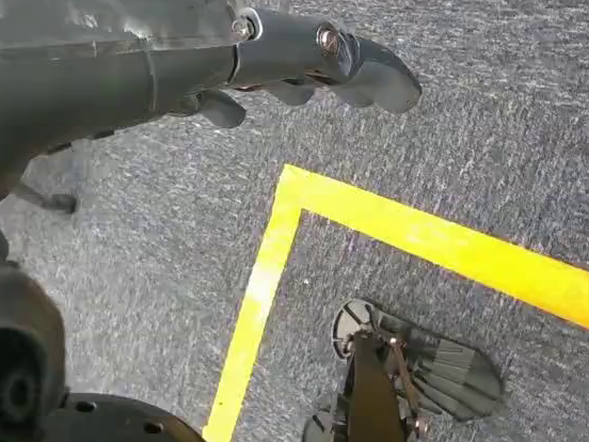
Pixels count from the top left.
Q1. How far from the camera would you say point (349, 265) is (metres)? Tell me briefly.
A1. 0.657 metres.

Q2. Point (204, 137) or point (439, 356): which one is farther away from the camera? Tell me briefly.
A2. Point (204, 137) is more distant.

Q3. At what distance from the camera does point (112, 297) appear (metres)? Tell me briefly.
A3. That's 0.985 metres.

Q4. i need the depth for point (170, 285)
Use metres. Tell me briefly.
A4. It's 0.881 metres away.

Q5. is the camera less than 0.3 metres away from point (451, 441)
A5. No

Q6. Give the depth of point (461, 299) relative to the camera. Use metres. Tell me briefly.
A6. Looks like 0.563 metres.

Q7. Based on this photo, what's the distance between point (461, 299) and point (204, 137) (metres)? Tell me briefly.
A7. Around 0.521 metres.

